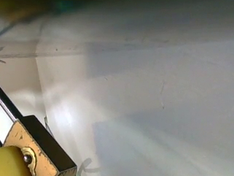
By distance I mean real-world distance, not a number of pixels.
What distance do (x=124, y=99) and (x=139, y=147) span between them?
0.108ft

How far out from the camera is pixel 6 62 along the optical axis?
0.657 m

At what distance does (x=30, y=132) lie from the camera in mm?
91

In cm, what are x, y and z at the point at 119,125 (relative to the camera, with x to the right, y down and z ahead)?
(0.2, 2.8, 21.1)

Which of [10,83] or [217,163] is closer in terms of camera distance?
[217,163]

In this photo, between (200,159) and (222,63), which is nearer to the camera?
(222,63)

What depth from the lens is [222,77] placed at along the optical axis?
10.6 cm

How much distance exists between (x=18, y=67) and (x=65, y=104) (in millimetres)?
313

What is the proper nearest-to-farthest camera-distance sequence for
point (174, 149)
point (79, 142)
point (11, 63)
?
1. point (174, 149)
2. point (79, 142)
3. point (11, 63)

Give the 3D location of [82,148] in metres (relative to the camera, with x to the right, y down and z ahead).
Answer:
(-0.043, 0.076, 0.355)

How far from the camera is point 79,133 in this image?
0.356 meters

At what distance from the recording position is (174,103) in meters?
0.137

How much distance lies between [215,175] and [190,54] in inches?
1.93

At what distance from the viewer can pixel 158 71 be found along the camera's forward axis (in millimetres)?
145

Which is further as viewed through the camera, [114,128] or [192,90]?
[114,128]

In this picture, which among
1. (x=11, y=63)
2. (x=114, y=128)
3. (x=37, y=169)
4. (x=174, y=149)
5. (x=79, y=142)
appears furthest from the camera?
(x=11, y=63)

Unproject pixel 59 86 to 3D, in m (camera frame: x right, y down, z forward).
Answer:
(-0.087, -0.002, 0.428)

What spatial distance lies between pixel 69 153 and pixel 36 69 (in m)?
0.291

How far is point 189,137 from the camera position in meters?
0.131

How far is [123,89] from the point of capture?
19.2cm

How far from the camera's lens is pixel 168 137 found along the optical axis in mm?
148

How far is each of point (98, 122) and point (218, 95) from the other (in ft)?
0.539

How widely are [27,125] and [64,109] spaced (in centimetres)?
33.9
